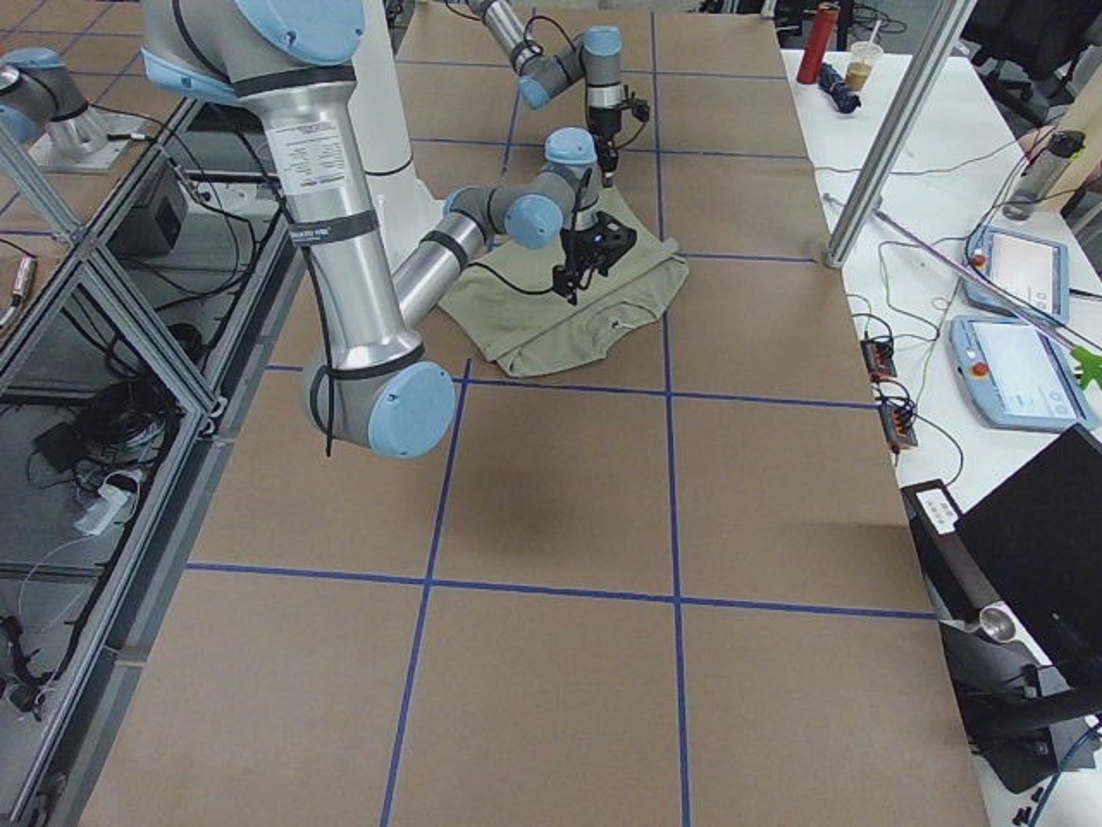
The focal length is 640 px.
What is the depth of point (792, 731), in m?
0.897
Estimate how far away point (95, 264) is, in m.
1.594
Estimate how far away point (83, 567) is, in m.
1.779
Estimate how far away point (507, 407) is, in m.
1.214
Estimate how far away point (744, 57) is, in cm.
197.8
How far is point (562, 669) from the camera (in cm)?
94.7
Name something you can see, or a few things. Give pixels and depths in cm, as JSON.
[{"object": "black laptop", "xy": [1039, 534], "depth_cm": 86.1}, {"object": "iced coffee cup", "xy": [863, 57], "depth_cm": 201.9}, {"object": "black box device", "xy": [157, 221], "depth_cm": 243.0}, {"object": "folded dark blue umbrella", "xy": [830, 81], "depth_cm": 202.5}, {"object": "clear water bottle", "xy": [1044, 167], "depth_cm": 164.3}, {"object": "red cylindrical bottle", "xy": [822, 30], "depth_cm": 195.2}]
